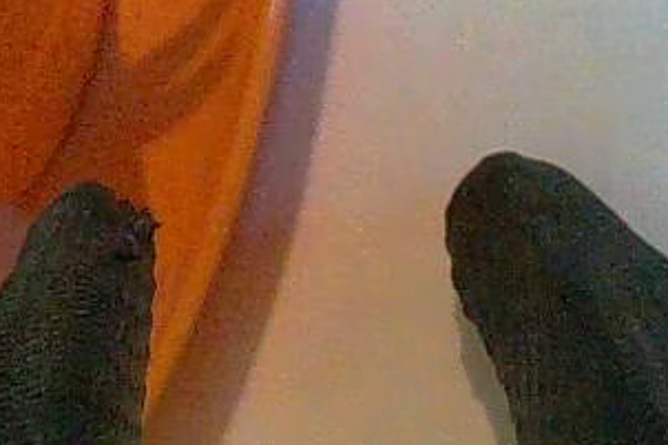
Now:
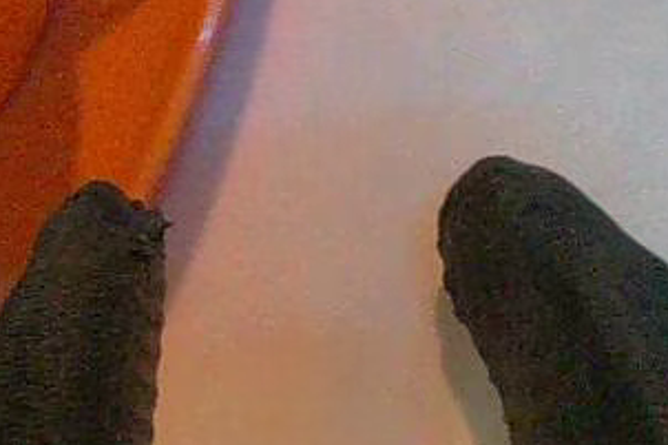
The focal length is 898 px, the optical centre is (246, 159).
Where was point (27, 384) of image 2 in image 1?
on the gripper
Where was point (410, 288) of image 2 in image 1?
hidden
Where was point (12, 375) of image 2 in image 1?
on the gripper
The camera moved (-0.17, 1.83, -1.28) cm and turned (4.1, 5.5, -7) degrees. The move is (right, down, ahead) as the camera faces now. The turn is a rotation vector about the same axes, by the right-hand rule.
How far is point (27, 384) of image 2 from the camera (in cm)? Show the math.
In image 1: it moves with the camera, so can't triangulate
Depth ≈ 6.7 cm
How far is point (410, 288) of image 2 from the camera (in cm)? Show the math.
In image 1: hidden, so can't triangulate
Depth ≈ 11.2 cm
